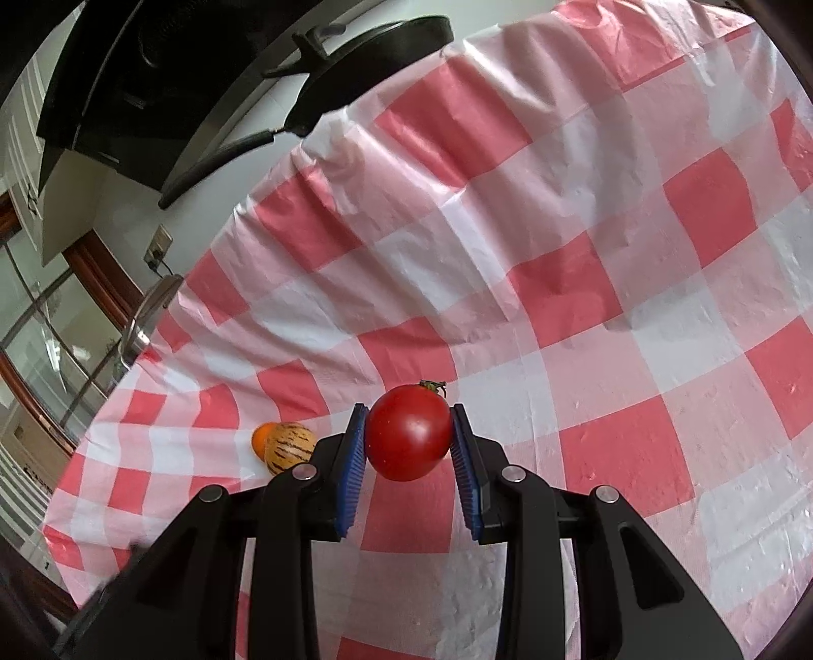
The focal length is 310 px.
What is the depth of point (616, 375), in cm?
13.5
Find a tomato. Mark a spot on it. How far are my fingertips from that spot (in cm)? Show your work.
Where the fingertips would meet: at (410, 423), depth ~ 12.9 cm
Tomato: at (409, 432), depth ~ 10.2 cm
Forward = object depth - fingertip depth = 10.2 - 12.9 = -2.7 cm
Right of the fingertips ~ 0.0 cm
Down from the fingertips ~ -0.5 cm
Straight-line distance = sqrt(forward**2 + right**2 + down**2) = sqrt((-2.7)**2 + 0.0**2 + (-0.5)**2) = 2.7 cm
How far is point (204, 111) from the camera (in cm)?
48.9
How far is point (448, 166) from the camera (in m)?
0.134
